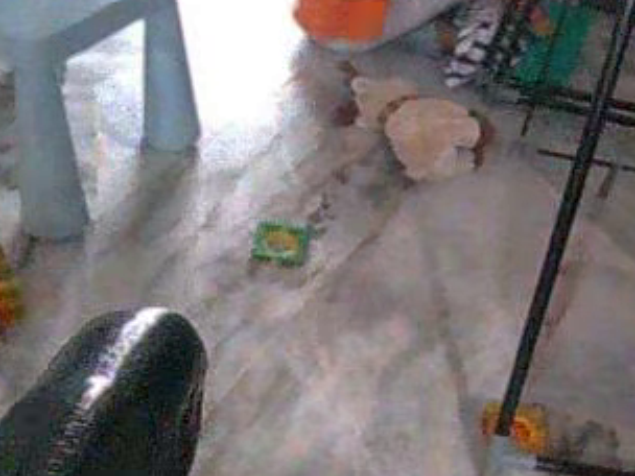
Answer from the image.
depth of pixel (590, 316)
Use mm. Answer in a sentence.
Pixel (590, 316) appears at a camera distance of 1104 millimetres.
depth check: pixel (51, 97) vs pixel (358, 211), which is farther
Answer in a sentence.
Of pixel (51, 97) and pixel (358, 211), the more remote from the camera is pixel (358, 211).
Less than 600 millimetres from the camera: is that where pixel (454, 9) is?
no
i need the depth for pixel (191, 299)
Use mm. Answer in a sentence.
The distance between the camera and pixel (191, 299) comes out to 1042 millimetres.
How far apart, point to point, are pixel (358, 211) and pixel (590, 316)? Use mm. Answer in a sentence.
Measured in 3D, the distance from pixel (358, 211) to pixel (590, 316) is 348 millimetres.
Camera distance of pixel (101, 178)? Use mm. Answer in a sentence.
The z-distance from the camera to pixel (101, 178) is 1172 millimetres.
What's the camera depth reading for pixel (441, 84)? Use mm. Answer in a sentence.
In this image, the depth of pixel (441, 84) is roughly 1433 millimetres.
